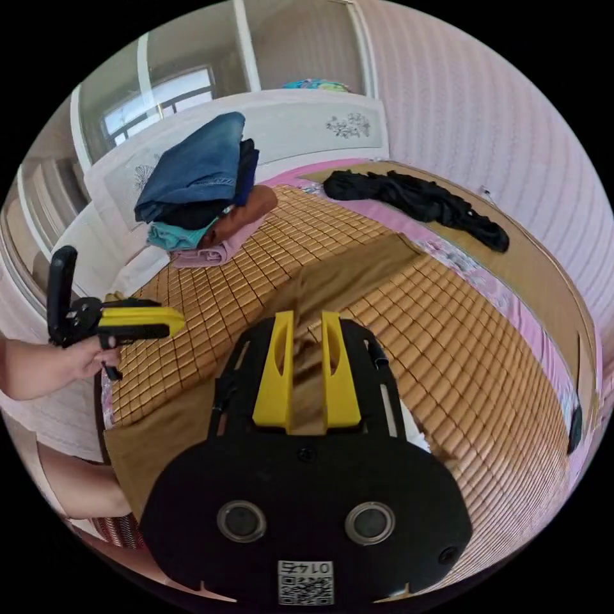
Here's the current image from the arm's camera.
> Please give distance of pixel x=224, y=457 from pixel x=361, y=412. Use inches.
Straight line: 2.0 in.
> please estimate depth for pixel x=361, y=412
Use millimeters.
I'd estimate 60 mm.
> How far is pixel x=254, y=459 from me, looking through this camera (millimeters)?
42 mm from the camera.
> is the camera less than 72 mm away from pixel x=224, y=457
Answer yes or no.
yes
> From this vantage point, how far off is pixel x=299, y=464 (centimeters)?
Looks like 4.1 cm.
